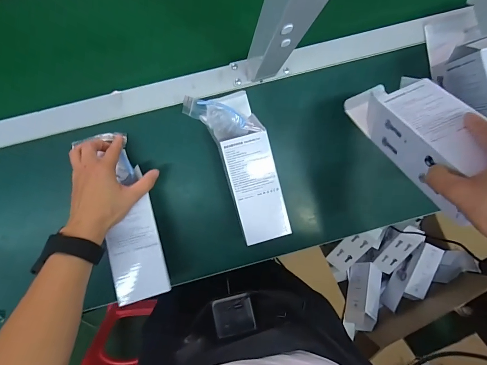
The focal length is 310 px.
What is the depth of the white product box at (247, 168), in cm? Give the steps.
Opposite edges: (230, 93), (272, 239)
Real size ≈ 24.2 cm
Apparent size = √((272 - 230)² + (239 - 93)²) = 152 px
Distance = focal length · real size / apparent size = 310 · 24.2 / 152 = 49.4 cm
